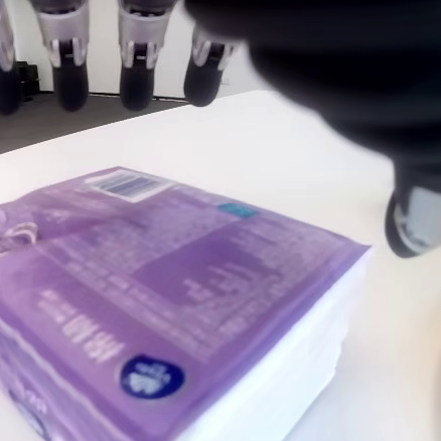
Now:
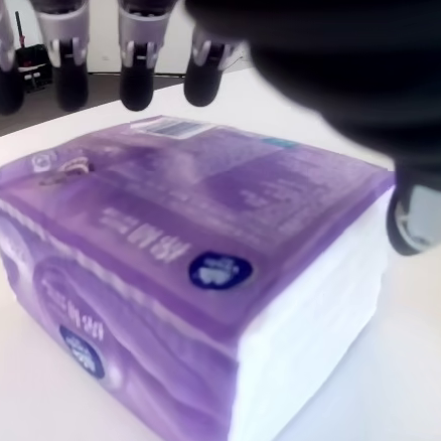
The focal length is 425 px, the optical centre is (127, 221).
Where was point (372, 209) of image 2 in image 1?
[327, 295]
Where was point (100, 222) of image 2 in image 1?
[38, 305]
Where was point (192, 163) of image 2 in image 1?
[138, 241]
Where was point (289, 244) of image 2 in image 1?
[227, 348]
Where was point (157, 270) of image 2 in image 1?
[89, 369]
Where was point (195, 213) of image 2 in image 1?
[134, 306]
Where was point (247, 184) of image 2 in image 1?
[192, 271]
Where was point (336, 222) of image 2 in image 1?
[284, 318]
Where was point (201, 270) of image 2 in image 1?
[132, 376]
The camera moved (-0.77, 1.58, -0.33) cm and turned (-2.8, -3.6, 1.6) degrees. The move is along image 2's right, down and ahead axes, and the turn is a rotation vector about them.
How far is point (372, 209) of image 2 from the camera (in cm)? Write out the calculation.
In image 1: (327, 295)
Lens distortion: too large to triangulate
Depth ≈ 9.7 cm
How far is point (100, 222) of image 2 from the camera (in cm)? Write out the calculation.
In image 1: (38, 305)
Lens distortion: small
With the camera's turn undone = (38, 305) rotated by (2.8, 3.6, -1.6) degrees = (68, 285)
Parallax in y = 285 − 222 = 63 px
Pixels from centre = 285 − 221 = 64 px
Depth = (focal length × move down − pixels from centre × move ahead) ÷ parallax = (425 × 1.58 − 64 × (-0.33)) ÷ 63 = (671.5 − (-21.12)) ÷ 63 = 692.62 ÷ 63 = 11.0 cm
